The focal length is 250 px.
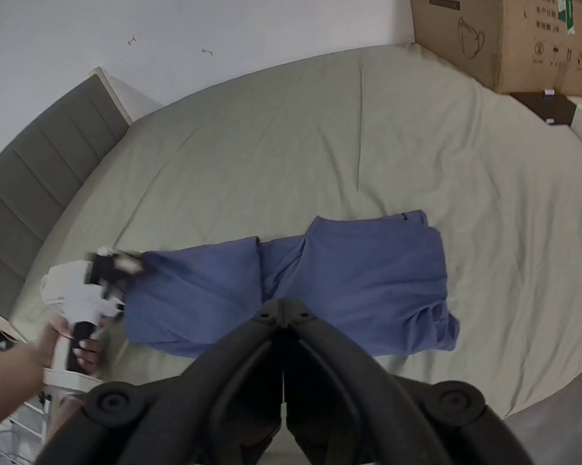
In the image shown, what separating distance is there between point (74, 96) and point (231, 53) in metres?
0.764

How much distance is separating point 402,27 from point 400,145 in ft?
2.769

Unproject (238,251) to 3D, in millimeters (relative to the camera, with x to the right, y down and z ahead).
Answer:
(-71, 26, 326)

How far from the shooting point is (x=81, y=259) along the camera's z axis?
0.455 m

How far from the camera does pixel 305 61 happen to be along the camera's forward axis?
0.829m

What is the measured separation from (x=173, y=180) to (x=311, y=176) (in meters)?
0.329

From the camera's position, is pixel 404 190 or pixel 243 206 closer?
pixel 404 190

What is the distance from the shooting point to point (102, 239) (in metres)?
0.474

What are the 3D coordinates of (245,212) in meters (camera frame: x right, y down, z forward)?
(-0.073, -0.031, 0.390)

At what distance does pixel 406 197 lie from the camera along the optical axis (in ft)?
1.061

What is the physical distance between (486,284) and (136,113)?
1.533 metres

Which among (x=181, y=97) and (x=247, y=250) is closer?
(x=247, y=250)

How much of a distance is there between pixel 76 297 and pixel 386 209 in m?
0.465

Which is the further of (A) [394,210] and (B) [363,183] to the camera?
(B) [363,183]

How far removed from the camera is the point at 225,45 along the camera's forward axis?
2.711 ft

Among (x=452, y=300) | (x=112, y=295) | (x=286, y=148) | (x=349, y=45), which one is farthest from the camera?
(x=349, y=45)

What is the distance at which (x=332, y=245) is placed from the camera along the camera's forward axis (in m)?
0.294

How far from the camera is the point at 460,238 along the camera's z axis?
10.43 inches

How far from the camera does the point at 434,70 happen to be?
55.1 centimetres

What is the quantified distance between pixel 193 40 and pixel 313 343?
1.203 metres

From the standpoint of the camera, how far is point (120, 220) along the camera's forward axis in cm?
49.4

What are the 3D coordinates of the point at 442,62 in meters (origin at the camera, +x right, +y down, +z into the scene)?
(0.519, -0.543, 0.581)

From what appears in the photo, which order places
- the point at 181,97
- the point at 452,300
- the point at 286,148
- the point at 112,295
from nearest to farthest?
the point at 452,300, the point at 112,295, the point at 286,148, the point at 181,97
